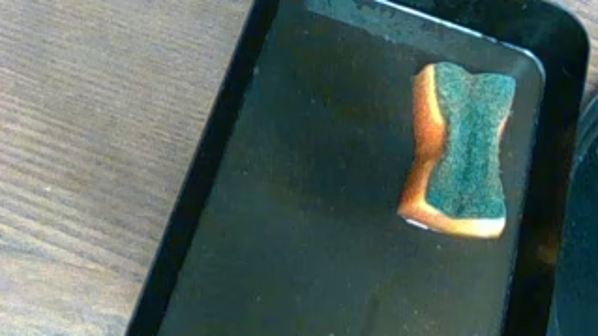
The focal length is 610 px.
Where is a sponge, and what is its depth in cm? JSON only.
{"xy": [454, 199], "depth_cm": 31.7}
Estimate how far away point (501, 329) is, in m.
0.327
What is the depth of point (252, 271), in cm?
31.2
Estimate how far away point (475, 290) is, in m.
0.330
